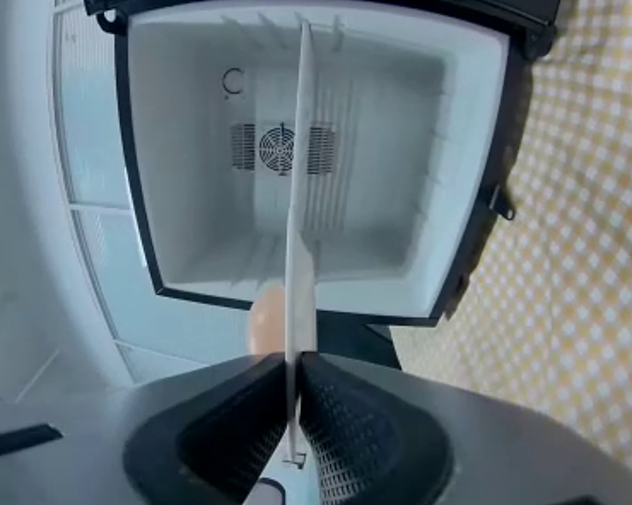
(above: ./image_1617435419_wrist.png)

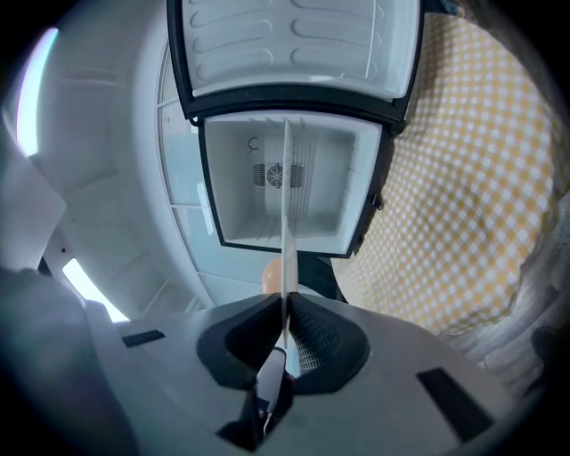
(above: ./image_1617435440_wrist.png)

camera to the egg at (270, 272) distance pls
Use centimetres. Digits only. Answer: 14.7
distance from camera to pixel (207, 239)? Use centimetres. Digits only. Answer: 148.7
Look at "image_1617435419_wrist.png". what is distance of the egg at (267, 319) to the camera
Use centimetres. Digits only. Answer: 15.0
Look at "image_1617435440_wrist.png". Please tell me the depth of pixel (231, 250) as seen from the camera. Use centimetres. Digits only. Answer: 152.7
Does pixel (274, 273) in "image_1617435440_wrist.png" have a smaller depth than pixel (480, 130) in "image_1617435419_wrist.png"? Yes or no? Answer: Yes.
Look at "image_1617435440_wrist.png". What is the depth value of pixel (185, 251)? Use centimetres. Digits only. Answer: 163.5
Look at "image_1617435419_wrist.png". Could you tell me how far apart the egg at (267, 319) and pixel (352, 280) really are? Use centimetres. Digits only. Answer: 28.9
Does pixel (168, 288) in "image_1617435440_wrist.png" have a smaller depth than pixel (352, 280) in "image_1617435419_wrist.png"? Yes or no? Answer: No.
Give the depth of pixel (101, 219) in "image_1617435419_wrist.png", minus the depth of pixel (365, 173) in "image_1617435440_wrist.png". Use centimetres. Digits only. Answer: 86.8
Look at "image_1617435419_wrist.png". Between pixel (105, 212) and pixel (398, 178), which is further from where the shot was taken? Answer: pixel (105, 212)
